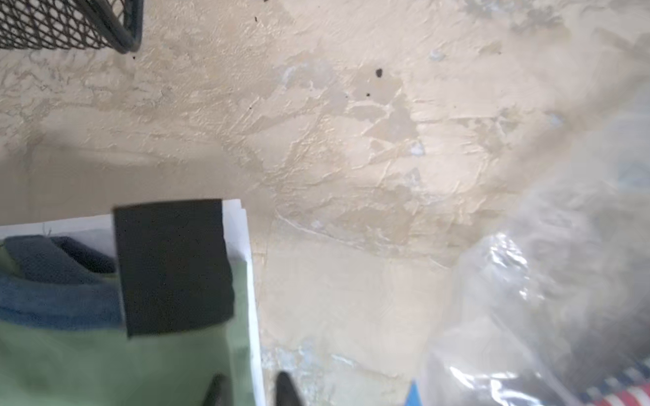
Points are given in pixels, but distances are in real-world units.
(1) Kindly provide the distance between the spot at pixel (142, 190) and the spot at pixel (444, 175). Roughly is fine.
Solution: approx 169 millimetres
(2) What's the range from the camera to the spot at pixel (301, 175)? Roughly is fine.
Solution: Close to 188 millimetres.
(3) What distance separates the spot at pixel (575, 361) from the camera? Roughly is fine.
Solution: It's 196 millimetres away.
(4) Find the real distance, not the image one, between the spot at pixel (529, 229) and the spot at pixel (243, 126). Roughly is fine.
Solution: Best guess: 163 millimetres.
